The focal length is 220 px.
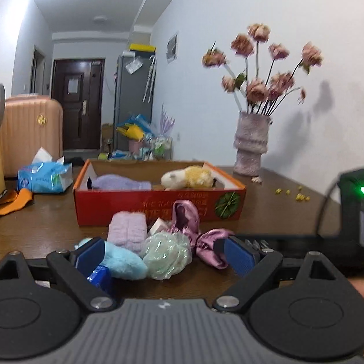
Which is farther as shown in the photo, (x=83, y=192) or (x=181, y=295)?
(x=83, y=192)

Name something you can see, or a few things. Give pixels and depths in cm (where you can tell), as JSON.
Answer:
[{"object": "pale purple folded cloth", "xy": [127, 231], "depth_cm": 28.8}, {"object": "yellow-and-white plush toy", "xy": [187, 178], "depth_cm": 55.2}, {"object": "blue tissue pack", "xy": [43, 177], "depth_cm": 44.2}, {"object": "small blue packet", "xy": [100, 278], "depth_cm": 17.8}, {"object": "mint mesh puff", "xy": [167, 255]}, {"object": "red cardboard box", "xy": [159, 206], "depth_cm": 37.7}]

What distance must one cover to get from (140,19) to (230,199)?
370.2 centimetres

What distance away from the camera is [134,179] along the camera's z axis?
0.571 m

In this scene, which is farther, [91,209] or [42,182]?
[42,182]

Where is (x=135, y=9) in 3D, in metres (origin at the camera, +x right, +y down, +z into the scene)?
(-0.668, -2.785, 2.605)

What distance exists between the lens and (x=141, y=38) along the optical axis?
318.7 centimetres

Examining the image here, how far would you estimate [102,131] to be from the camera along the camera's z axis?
431.7cm

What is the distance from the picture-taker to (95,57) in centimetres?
386.8

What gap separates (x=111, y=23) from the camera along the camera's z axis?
3143 millimetres

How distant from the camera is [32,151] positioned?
508mm

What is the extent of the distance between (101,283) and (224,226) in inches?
11.22

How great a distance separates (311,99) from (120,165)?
75.6 cm

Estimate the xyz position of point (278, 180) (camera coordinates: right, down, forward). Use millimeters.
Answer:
(373, -7, 783)

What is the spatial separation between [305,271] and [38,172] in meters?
0.545

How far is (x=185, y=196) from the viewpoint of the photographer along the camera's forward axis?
0.386 metres

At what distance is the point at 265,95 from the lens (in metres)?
0.580
